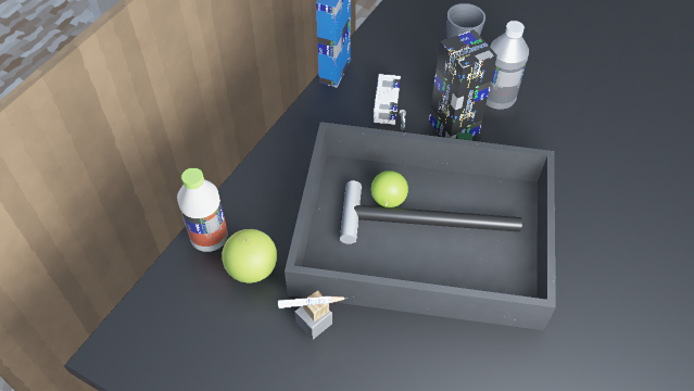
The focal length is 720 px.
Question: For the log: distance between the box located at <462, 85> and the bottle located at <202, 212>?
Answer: Roughly 46.6 centimetres

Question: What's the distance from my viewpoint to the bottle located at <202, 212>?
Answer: Roughly 108.6 centimetres

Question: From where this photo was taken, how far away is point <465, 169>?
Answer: Roughly 126.1 centimetres

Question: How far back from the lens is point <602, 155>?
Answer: Roughly 129.6 centimetres

